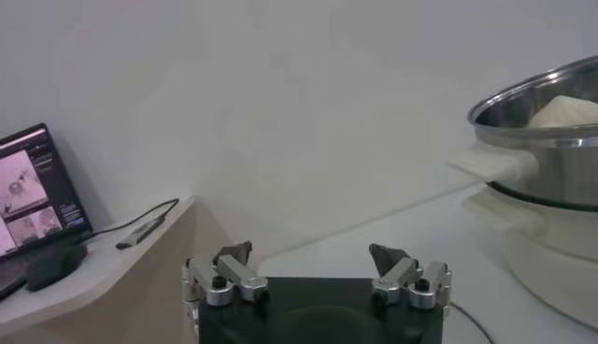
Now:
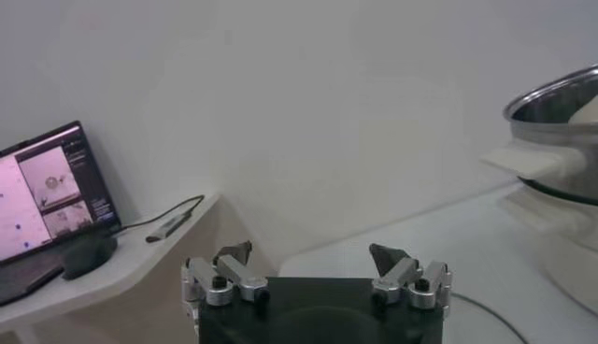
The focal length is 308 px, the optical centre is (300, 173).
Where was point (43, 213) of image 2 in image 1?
[7, 220]
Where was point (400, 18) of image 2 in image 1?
[372, 21]
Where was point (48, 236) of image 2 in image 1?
[13, 245]
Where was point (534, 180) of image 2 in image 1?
[496, 182]
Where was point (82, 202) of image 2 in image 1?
[50, 208]
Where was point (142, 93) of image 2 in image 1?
[112, 95]
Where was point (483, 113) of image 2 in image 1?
[453, 115]
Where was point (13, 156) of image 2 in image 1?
out of view
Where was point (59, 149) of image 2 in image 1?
[23, 153]
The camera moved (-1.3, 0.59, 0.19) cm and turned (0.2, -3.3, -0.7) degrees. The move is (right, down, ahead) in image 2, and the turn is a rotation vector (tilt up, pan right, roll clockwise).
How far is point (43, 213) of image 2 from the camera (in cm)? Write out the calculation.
In image 1: (7, 220)
Lens distortion: small
With the camera's turn undone = (7, 220) rotated by (-0.2, 3.3, 0.7) degrees = (38, 215)
Shift in x = 38 - 43 = -5 px, too small to triangulate
Estimated depth ≈ 67.9 cm
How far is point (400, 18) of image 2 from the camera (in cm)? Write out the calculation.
In image 1: (372, 21)
Lens distortion: small
With the camera's turn undone = (372, 21) rotated by (-0.2, 3.3, 0.7) degrees = (393, 21)
Shift in x = 393 - 400 = -7 px, too small to triangulate
Estimated depth ≈ 57.3 cm
